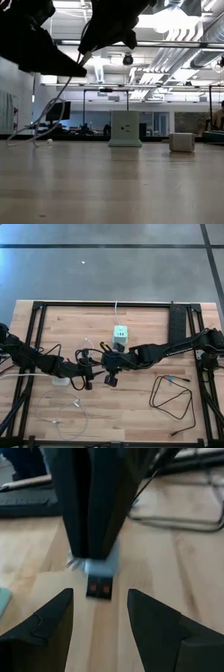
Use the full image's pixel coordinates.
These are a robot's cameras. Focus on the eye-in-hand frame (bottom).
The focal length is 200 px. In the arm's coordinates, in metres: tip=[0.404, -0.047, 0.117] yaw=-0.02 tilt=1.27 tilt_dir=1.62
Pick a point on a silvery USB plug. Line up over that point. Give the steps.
Silvery USB plug: pixel (99, 575)
Spot straight below the gripper: (102, 596)
Error right in the image: about 0.001 m
Error up in the image: about -0.003 m
Image right, in the arm's axes = (cos(yaw), sin(yaw)) = (cos(-0.02), sin(-0.02)) = (1.000, -0.020)
Image up, in the arm's axes = (-sin(yaw), cos(yaw)) = (0.020, 1.000)
Move = error right * image right + error up * image up = 0.001 * (1.000, -0.020) + (-0.003) * (0.020, 1.000) = (0.001, -0.003) m
New position = tip + move = (0.404, -0.047) + (0.001, -0.003) = (0.405, -0.050) m
Length of the move = sqrt(0.001^2 + (-0.003)^2) = 0.003 m
Lined up before the move (within 0.02 m)? 0.003 < 0.02, so yes
